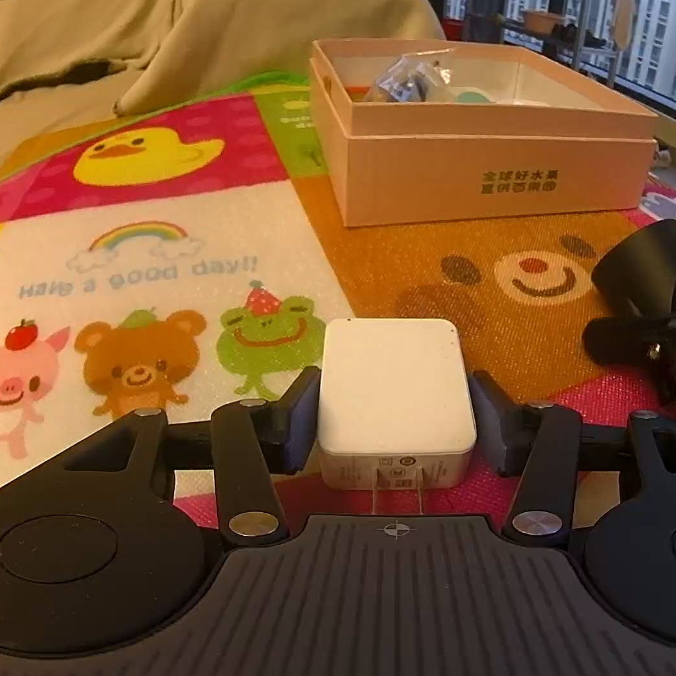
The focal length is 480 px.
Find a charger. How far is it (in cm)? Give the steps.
Location: (397, 390)
Endpoints: (318, 407), (472, 407)
Apparent size = 472 - 318 = 154 px
True size ≈ 3.9 cm
Depth = focal length × true size / apparent size = 480 × 3.9 / 154 = 12.2 cm
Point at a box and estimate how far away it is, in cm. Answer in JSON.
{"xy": [484, 152], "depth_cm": 24.5}
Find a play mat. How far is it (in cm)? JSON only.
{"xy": [150, 255], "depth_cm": 22.3}
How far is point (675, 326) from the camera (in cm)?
13.1
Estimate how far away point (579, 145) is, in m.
0.256
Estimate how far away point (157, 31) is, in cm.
82.9
